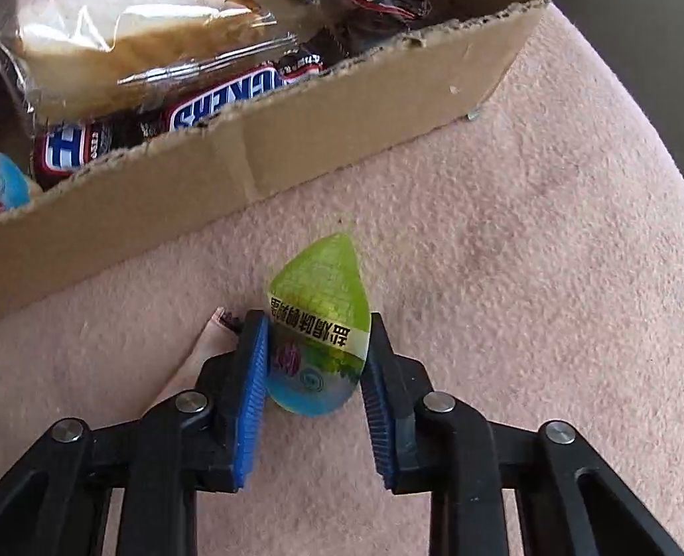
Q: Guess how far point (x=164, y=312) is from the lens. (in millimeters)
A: 121 millimeters or so.
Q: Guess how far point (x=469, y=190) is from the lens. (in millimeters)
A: 140 millimeters or so.
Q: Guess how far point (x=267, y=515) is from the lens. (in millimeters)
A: 112 millimeters or so.
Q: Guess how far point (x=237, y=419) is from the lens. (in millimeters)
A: 78 millimeters or so.
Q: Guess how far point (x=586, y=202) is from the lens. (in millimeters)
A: 144 millimeters or so.
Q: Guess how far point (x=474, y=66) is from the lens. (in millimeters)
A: 100 millimeters or so.
